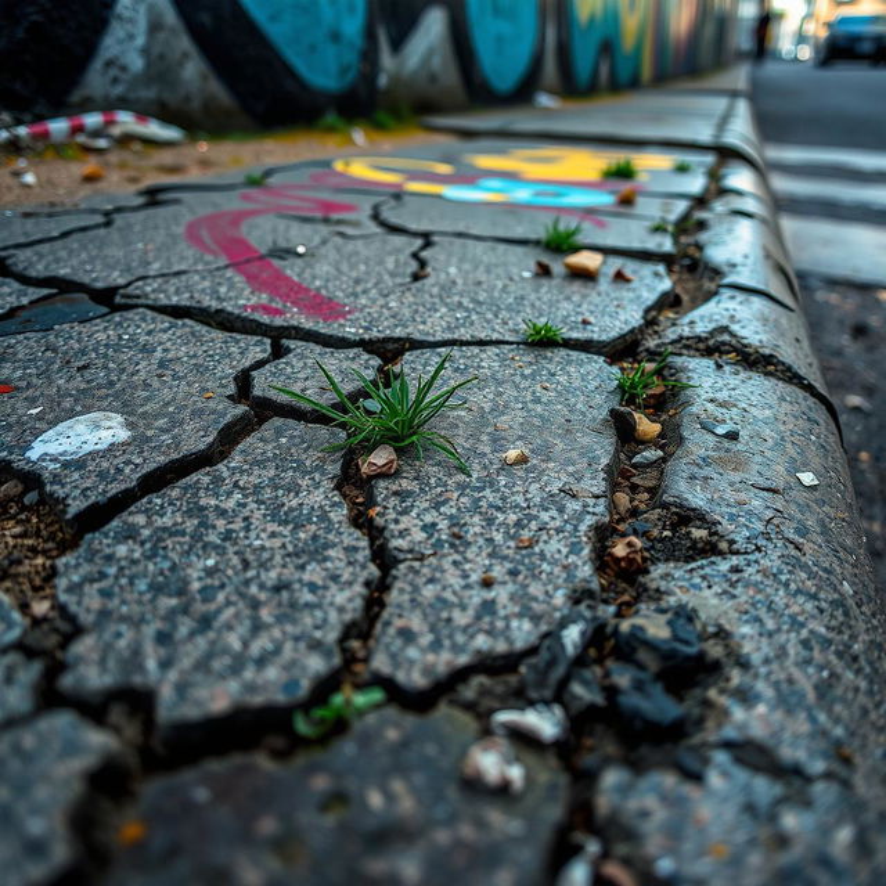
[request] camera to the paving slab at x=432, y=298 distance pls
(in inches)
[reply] 37.0in.
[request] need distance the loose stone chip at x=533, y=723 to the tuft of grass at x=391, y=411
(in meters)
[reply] 0.254m.
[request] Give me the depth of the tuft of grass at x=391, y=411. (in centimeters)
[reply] 68.7cm.
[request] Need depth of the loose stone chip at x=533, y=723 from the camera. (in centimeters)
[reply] 51.8cm.
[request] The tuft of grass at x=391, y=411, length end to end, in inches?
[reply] 5.3in.
